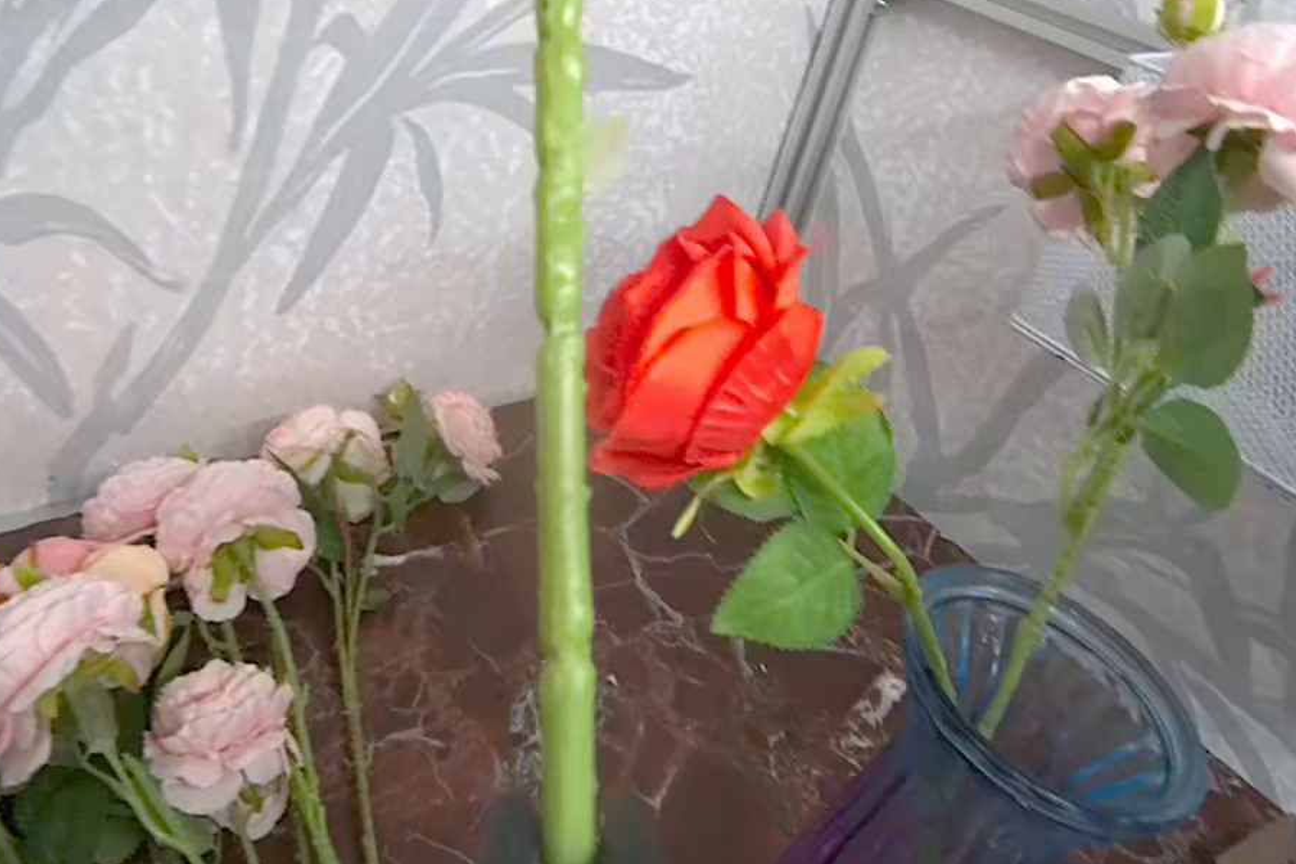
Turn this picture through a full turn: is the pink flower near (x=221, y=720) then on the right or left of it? left
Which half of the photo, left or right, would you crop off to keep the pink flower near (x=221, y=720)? right
